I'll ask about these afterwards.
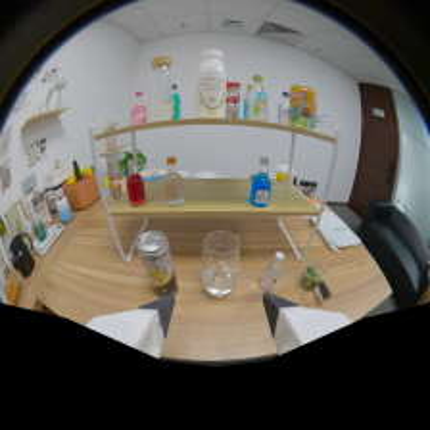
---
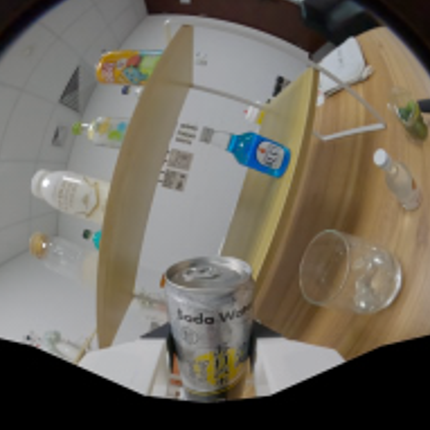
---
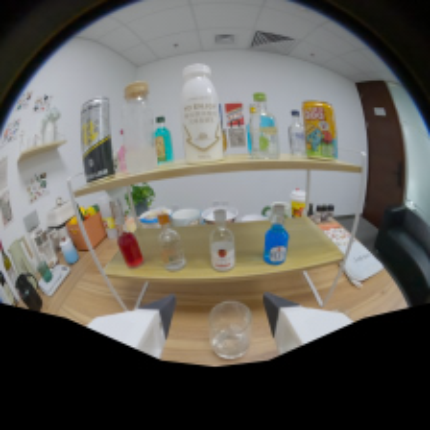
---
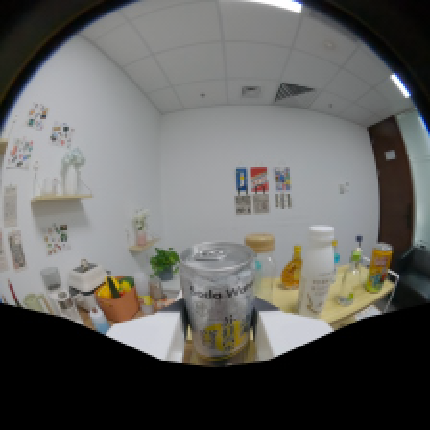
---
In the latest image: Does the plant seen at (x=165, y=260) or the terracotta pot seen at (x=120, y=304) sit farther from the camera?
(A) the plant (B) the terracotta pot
A
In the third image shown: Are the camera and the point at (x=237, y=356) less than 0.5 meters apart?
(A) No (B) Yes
B
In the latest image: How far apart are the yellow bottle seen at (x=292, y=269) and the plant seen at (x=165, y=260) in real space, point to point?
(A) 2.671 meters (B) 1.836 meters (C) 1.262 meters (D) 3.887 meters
C
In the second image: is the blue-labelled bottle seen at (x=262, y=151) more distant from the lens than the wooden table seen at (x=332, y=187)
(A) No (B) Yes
A
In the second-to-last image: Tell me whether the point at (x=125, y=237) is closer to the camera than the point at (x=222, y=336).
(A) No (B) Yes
A
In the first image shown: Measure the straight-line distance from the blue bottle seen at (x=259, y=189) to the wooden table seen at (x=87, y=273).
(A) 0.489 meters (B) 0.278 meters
A
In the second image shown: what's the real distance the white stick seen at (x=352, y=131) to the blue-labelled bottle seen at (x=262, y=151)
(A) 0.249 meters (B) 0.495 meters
A
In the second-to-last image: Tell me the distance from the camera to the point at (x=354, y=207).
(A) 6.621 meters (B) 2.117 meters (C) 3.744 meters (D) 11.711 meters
B
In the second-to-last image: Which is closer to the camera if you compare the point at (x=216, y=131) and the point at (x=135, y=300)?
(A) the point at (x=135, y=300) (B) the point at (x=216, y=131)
B
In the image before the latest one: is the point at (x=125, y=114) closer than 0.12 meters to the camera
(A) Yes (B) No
B
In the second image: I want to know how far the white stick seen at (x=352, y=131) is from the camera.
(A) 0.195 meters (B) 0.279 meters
B
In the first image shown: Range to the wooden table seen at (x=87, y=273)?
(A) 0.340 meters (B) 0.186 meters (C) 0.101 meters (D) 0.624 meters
A
